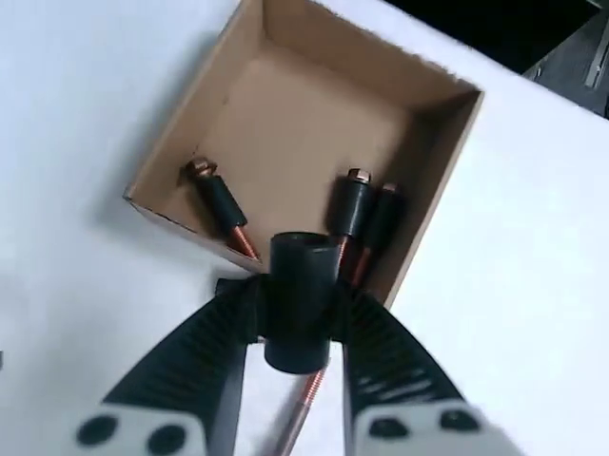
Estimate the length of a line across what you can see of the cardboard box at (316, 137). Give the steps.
Actual size: about 15.5 cm
Edge pixels: (248, 268), (371, 33)
Size in pixels = sqrt((371 - 248)^2 + (268 - 33)^2) = 265 px
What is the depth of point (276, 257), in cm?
12.4
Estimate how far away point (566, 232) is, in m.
0.292
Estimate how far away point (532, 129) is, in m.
0.306
